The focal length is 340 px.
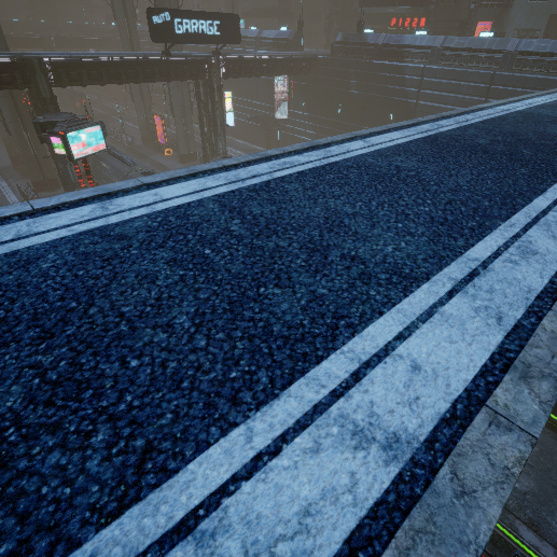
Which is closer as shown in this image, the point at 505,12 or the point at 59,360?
the point at 59,360

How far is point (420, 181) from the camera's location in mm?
4913

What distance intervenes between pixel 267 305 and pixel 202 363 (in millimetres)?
685

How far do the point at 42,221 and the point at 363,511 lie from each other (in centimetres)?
397

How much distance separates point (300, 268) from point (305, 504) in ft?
6.12

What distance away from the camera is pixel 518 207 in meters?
4.19

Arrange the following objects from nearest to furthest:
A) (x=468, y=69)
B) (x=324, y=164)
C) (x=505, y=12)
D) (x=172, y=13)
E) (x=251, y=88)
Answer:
(x=324, y=164) → (x=172, y=13) → (x=468, y=69) → (x=505, y=12) → (x=251, y=88)

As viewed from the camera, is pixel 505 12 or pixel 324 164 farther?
pixel 505 12

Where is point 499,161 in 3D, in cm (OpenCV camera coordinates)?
(388, -206, 581)

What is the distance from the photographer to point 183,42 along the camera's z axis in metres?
26.1

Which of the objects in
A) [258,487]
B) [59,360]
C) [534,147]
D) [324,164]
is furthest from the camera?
[534,147]

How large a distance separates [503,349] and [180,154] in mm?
45700

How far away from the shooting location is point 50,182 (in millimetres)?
35584

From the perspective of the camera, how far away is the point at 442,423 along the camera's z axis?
1863 millimetres

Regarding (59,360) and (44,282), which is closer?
(59,360)

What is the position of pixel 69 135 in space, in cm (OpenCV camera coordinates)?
(-1075, -743, 1837)

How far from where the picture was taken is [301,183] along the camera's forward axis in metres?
4.77

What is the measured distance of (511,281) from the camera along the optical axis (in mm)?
2896

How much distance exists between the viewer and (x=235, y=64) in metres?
31.9

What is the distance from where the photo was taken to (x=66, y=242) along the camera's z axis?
339 centimetres

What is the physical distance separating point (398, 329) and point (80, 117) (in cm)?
2257

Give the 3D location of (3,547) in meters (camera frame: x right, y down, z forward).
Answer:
(-1.08, 1.06, 1.44)

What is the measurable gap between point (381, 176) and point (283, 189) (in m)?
1.59
